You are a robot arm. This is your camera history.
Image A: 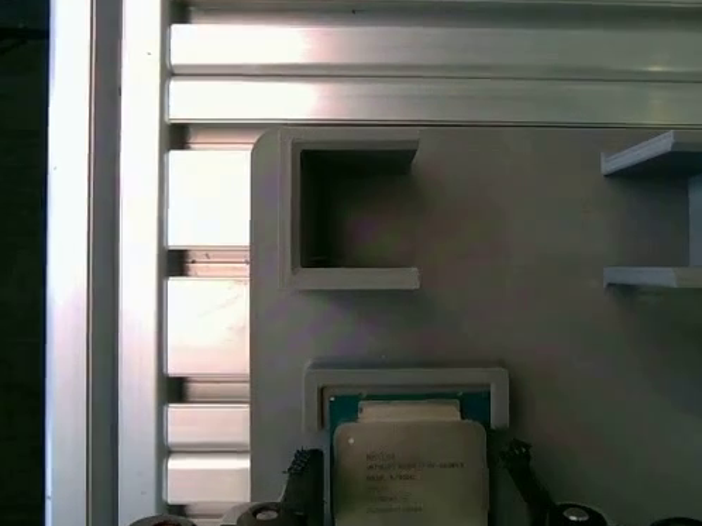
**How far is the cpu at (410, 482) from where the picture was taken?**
approx. 14.9 centimeters

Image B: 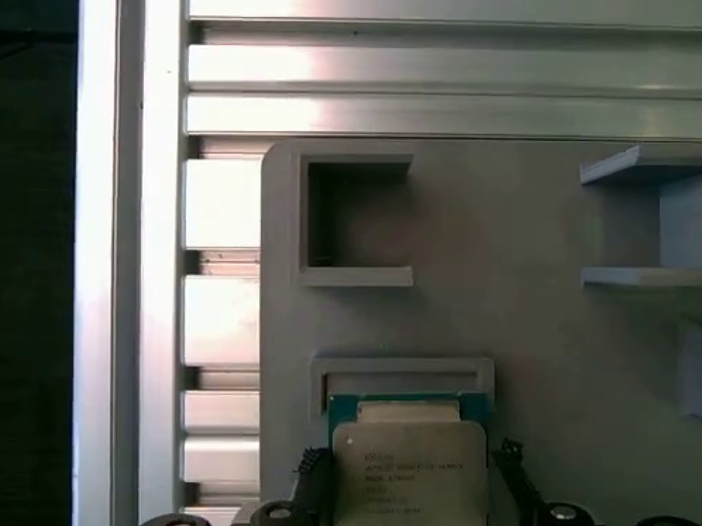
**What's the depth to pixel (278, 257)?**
approx. 18.5 centimeters

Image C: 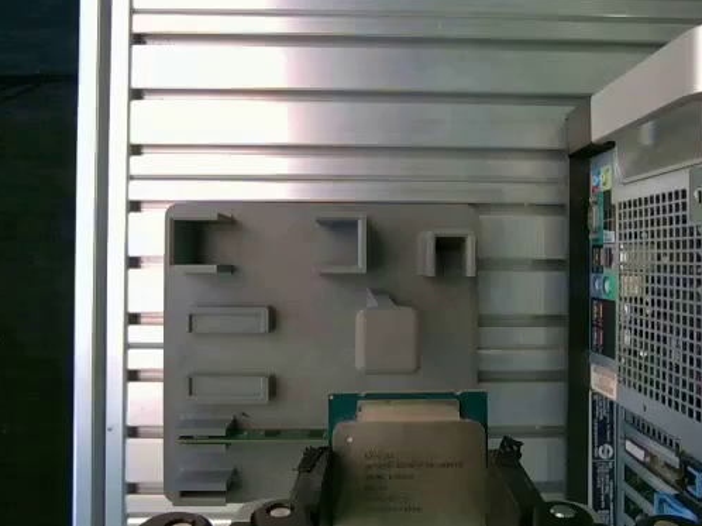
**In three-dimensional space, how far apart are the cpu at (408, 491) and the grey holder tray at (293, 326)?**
approx. 24.7 centimeters

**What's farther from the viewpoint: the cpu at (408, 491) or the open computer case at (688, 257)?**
the open computer case

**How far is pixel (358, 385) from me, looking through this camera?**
approx. 39.0 centimeters

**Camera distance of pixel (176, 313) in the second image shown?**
approx. 19.2 centimeters

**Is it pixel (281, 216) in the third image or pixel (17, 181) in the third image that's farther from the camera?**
pixel (17, 181) in the third image

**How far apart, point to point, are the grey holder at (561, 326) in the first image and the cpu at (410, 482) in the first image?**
approx. 6.4 centimeters

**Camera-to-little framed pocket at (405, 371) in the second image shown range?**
approx. 17.0 centimeters

